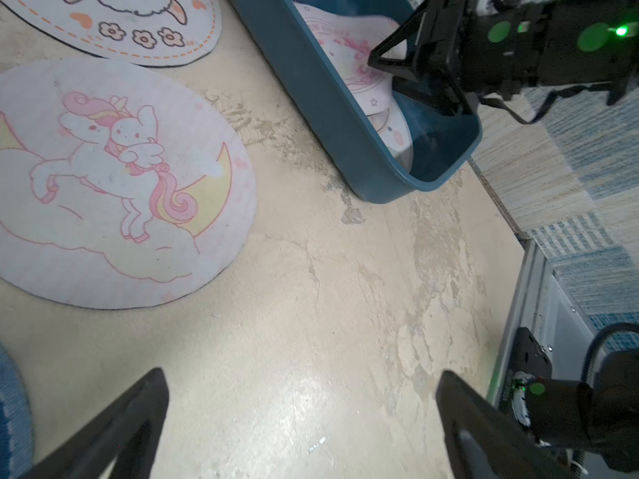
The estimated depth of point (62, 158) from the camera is 160mm.
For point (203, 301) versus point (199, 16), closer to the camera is point (203, 301).
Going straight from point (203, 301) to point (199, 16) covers 255mm.
